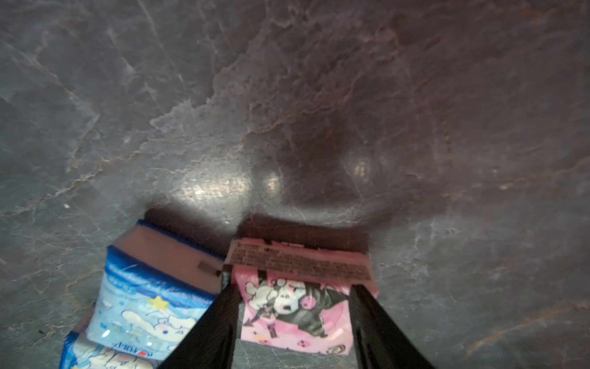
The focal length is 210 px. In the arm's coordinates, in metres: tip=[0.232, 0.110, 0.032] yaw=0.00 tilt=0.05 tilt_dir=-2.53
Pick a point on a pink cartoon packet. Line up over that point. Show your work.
Pink cartoon packet: at (293, 282)
Spot straight below the gripper: (292, 298)
Gap right in the image ≈ 0.000 m
Gap up in the image ≈ 0.008 m
Image right, in the arm's axes = (cos(yaw), sin(yaw)) = (cos(0.00), sin(0.00)) = (1.000, 0.000)
Image up, in the arm's axes = (-sin(yaw), cos(yaw)) = (0.000, 1.000)
Move = gap right × image right + gap up × image up = 0.000 × (1.000, 0.000) + 0.008 × (0.000, 1.000) = (0.000, 0.008) m
Target = tip + move = (0.232, 0.110) + (0.000, 0.008) = (0.232, 0.118) m
Length of the move = √(0.000² + 0.008²) = 0.008 m
Lined up to begin with (within 0.02 m)? 0.008 < 0.02, so yes
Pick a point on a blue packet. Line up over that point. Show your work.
Blue packet: at (160, 277)
Spot straight below the gripper: (292, 298)
Gap right in the image ≈ -0.060 m
Gap up in the image ≈ 0.009 m
Image right, in the arm's axes = (cos(yaw), sin(yaw)) = (cos(0.00), sin(0.00)) = (1.000, 0.000)
Image up, in the arm's axes = (-sin(yaw), cos(yaw)) = (0.000, 1.000)
Move = gap right × image right + gap up × image up = -0.060 × (1.000, 0.000) + 0.009 × (0.000, 1.000) = (-0.060, 0.009) m
Target = tip + move = (0.232, 0.110) + (-0.060, 0.009) = (0.172, 0.119) m
Length of the move = √((-0.060)² + 0.009²) = 0.061 m
Lined up to begin with (within 0.02 m)? 0.061 ≥ 0.02, so no
